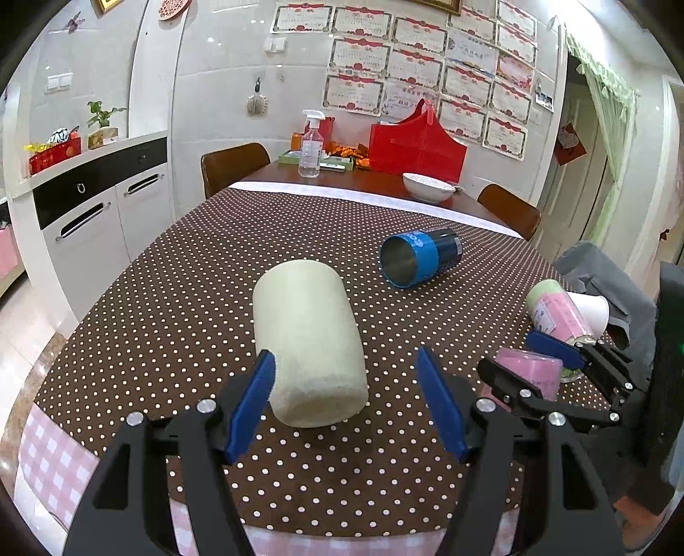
distance from the spot at pixel 447,215 to the cream cup at 308,342 (millimetres) = 608
distance from camera to the white bowl at 428,186 (millimetres) = 685
estimated depth of the cream cup at 308,342 (millimetres) = 149
measured depth of the spot at pixel 207,144 (millimetres) = 1106
